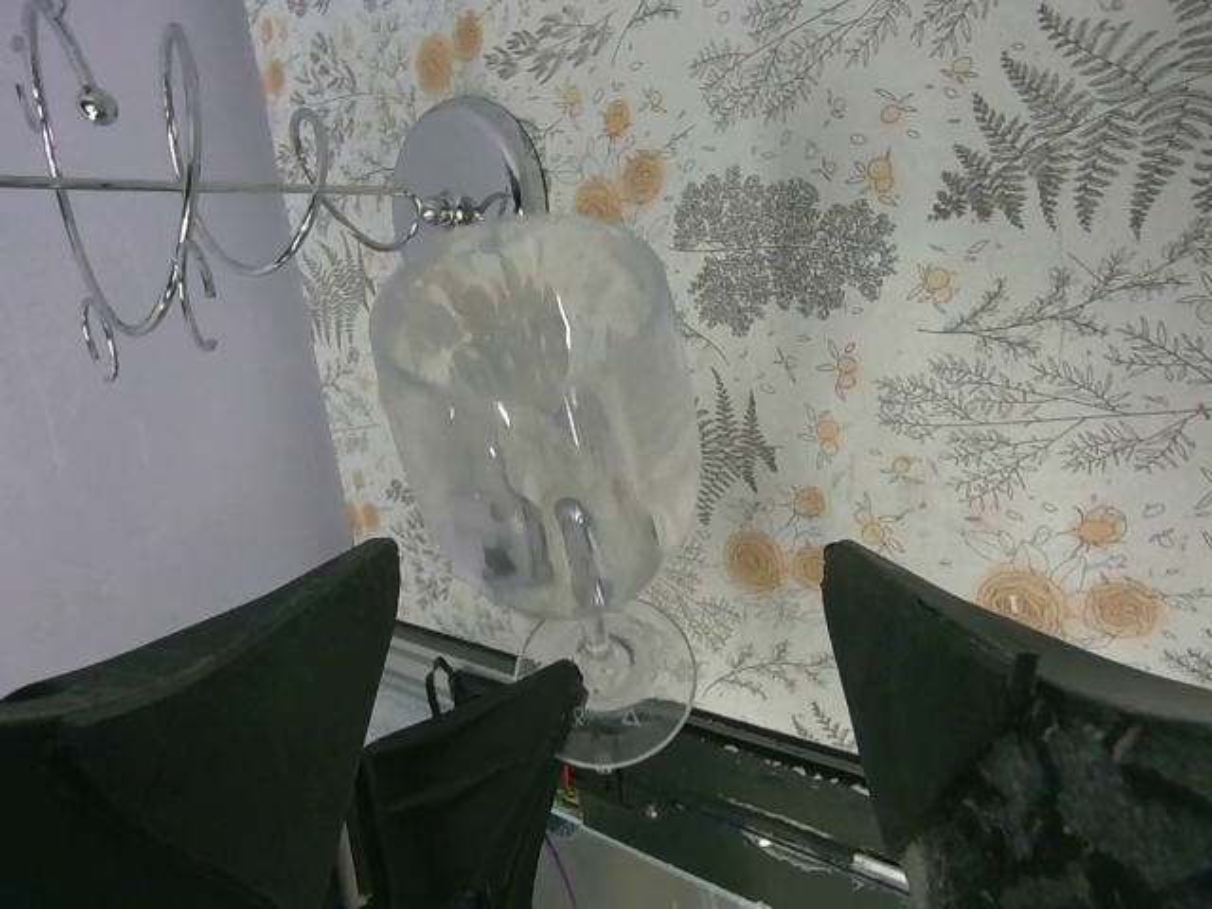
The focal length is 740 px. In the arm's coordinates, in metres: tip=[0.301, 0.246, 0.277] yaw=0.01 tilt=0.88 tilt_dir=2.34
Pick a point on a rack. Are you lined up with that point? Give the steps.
Rack: at (468, 146)
Spot straight below the gripper: (982, 378)
Offset right in the picture ≈ -0.330 m
Offset up in the picture ≈ 0.125 m
Picture right, in the arm's axes = (cos(yaw), sin(yaw)) = (cos(0.01), sin(0.01)) = (1.000, 0.010)
Picture up, in the arm's axes = (-sin(yaw), cos(yaw)) = (-0.010, 1.000)
Move = offset right · picture right + offset up · picture up = -0.330 · (1.000, 0.010) + 0.125 · (-0.010, 1.000) = (-0.331, 0.122) m
Target = tip + move = (0.301, 0.246) + (-0.331, 0.122) = (-0.030, 0.368) m
Length of the move = √((-0.331)² + 0.122²) = 0.353 m
Lined up (within 0.02 m)? 0.353 ≥ 0.02, so no
